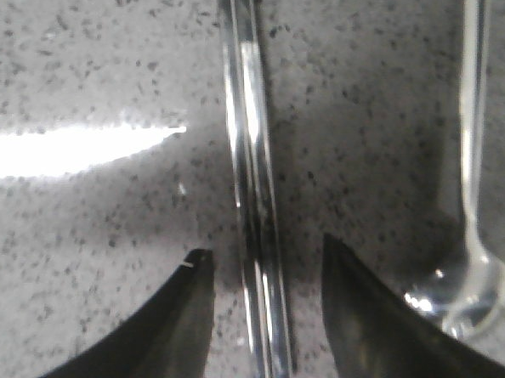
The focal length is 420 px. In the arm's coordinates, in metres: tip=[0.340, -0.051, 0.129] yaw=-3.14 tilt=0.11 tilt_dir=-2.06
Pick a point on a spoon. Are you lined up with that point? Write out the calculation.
Spoon: pixel (462, 296)
Spot straight below the gripper: (269, 250)
Gap right in the picture ≈ 0.066 m
Gap up in the picture ≈ -0.022 m
Picture right, in the arm's axes = (cos(yaw), sin(yaw)) = (cos(-3.14), sin(-3.14)) = (-1.000, -0.002)
Picture up, in the arm's axes = (-sin(yaw), cos(yaw)) = (0.002, -1.000)
Move = gap right × picture right + gap up × picture up = 0.066 × (-1.000, -0.002) + (-0.022) × (0.002, -1.000) = (-0.066, 0.022) m
New position = tip + move = (0.340, -0.051) + (-0.066, 0.022) = (0.274, -0.029) m
Length of the move = √((-0.066)² + 0.022²) = 0.070 m
Lined up (within 0.02 m)? 0.070 ≥ 0.02, so no
